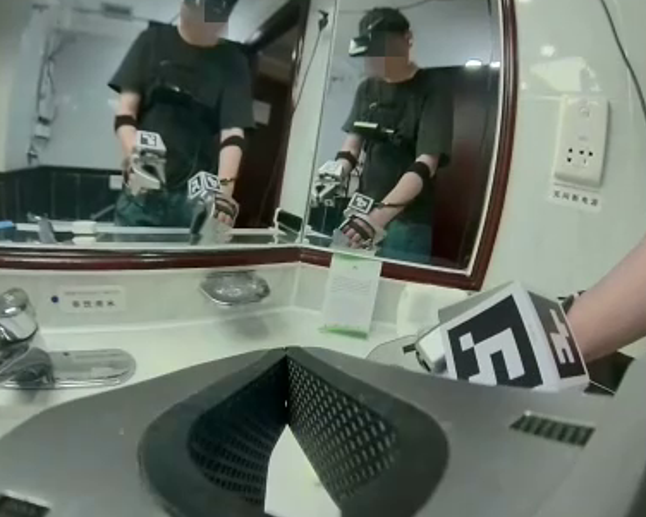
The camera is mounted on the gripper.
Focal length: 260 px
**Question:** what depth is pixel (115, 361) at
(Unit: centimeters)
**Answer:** 27.5 centimeters

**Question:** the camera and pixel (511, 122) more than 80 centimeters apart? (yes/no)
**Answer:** no

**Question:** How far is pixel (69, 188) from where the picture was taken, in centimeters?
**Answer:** 152.5 centimeters

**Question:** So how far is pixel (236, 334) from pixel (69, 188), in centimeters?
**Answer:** 237.1 centimeters

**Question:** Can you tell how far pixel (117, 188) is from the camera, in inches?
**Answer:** 70.7 inches

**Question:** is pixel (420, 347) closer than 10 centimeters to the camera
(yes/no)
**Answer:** no

